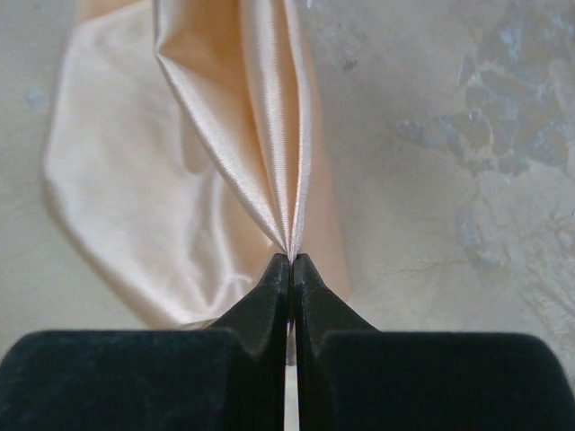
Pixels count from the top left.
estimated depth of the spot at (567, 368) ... 0.256 meters
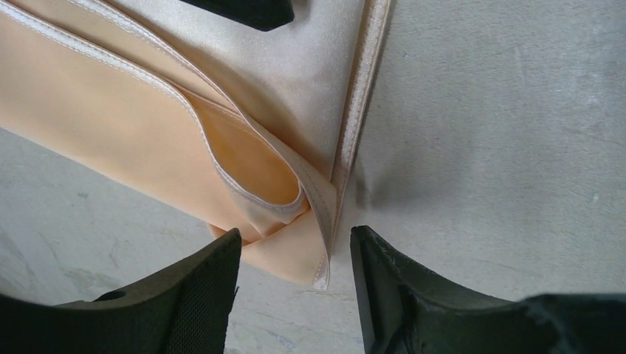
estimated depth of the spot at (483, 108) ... 0.121 meters
